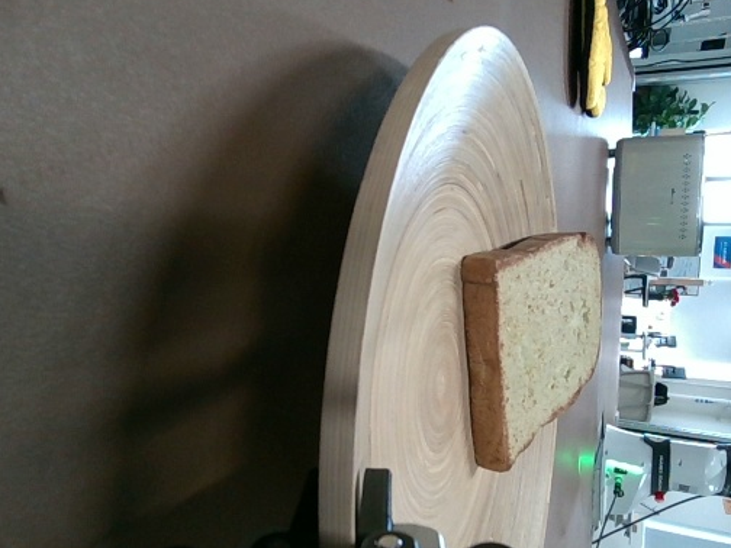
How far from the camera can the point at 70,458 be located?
112 mm

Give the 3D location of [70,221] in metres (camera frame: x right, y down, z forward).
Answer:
(-0.056, -0.010, 0.109)

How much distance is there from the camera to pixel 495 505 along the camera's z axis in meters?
0.309

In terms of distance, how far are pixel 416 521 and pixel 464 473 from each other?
61 millimetres

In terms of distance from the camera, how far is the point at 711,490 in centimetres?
111.8

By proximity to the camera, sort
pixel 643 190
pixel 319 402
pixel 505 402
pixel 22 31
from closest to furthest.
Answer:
pixel 22 31
pixel 319 402
pixel 505 402
pixel 643 190

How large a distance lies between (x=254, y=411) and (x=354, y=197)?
0.088 m

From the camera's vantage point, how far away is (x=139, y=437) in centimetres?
12.7

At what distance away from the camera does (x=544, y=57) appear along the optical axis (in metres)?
0.512

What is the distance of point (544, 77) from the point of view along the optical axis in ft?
1.691

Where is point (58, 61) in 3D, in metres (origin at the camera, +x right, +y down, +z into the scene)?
(-0.057, -0.039, 0.107)

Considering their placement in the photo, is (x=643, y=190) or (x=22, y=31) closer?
(x=22, y=31)

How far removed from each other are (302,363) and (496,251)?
14.0 cm

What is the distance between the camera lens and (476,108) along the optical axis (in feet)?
0.769

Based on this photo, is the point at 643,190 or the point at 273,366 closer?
the point at 273,366

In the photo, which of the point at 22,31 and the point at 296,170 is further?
the point at 296,170

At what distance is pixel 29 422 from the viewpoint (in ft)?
0.338

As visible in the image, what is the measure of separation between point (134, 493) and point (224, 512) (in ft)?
0.110

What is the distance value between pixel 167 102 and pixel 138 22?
1.7 cm

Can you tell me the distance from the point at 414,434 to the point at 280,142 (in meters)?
0.125

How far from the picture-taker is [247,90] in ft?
0.506

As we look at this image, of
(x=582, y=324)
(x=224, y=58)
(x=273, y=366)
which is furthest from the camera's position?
(x=582, y=324)

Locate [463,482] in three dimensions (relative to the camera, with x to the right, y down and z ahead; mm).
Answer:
(49, 104, 276)
